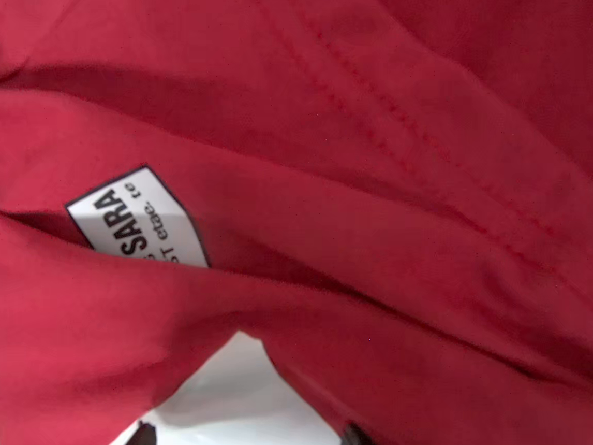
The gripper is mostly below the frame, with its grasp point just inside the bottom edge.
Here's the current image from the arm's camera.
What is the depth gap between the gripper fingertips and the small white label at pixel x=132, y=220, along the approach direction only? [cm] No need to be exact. 3 cm
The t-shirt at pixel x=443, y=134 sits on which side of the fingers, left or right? Right
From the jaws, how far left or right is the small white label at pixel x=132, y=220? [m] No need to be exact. 0.03 m to the left
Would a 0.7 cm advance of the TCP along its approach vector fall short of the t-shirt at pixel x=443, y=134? Yes
